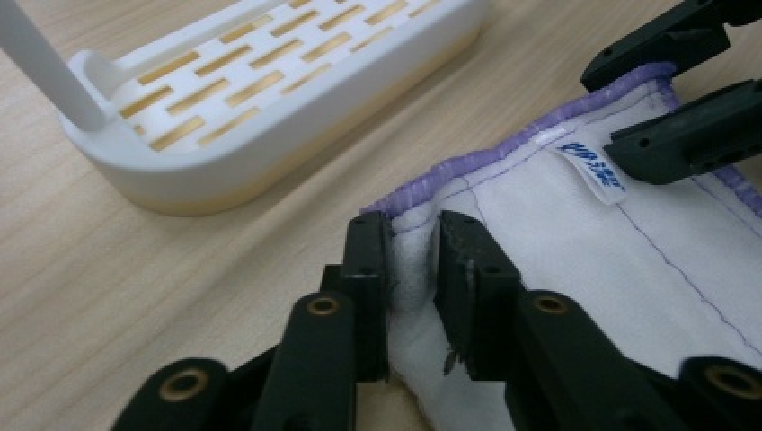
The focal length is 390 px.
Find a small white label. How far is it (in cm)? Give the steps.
Pixel: (588, 160)
Edges: (569, 144), (623, 199)
Size in the image = sqrt((623 - 569)^2 + (199 - 144)^2) = 77 px
Actual size: about 2.2 cm
Depth = focal length * actual size / size in the image = 390 * 2.2 / 77 = 11.1 cm
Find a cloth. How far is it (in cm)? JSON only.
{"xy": [651, 255], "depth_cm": 9.9}
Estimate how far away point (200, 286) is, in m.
0.110
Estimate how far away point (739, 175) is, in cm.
11.6
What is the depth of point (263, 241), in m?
0.117
